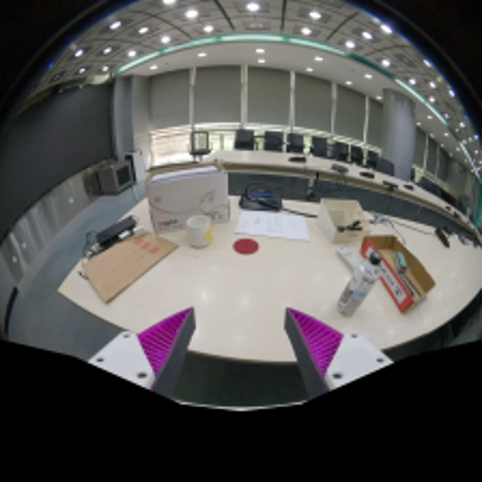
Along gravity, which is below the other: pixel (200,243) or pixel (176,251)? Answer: pixel (176,251)
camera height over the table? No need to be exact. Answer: 408 mm
